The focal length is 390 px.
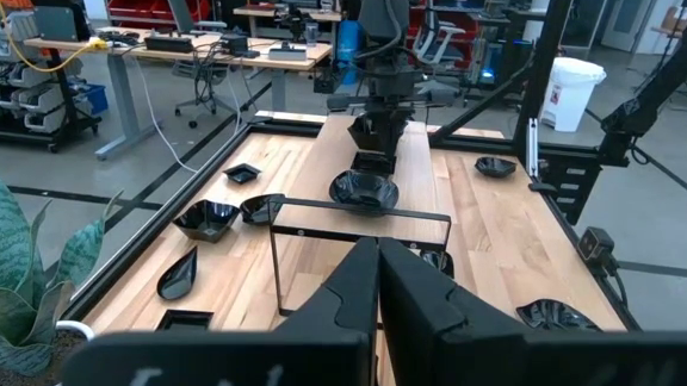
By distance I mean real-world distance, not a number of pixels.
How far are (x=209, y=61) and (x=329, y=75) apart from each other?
73.9cm

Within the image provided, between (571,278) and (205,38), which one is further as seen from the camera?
(205,38)

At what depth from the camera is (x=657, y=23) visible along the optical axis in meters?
4.809

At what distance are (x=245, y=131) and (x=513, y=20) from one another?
10.973ft

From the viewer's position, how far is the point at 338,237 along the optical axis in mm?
439

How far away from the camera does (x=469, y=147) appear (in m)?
1.029

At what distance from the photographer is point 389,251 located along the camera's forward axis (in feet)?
0.311

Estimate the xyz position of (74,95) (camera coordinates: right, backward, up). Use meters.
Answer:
(-2.019, -2.871, 0.729)

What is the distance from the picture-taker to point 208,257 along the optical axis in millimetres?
609

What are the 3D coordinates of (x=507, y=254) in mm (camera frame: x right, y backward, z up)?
(281, -659, -105)

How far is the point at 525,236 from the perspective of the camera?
2.311ft

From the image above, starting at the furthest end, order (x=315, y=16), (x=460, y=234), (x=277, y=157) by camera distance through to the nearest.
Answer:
(x=315, y=16) > (x=277, y=157) > (x=460, y=234)

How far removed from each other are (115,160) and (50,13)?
3.074ft

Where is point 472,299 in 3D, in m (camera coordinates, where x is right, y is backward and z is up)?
(0.023, -0.070, -0.019)

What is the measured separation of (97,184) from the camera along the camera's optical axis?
238.4 cm

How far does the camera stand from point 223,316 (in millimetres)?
511

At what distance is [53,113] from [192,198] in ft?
8.523

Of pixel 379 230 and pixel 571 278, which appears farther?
pixel 571 278

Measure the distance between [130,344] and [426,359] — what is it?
0.159 feet

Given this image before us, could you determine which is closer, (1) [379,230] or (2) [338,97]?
(1) [379,230]

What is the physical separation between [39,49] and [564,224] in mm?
3045

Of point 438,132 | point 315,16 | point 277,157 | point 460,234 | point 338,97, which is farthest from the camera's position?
point 315,16

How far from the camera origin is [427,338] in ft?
0.213
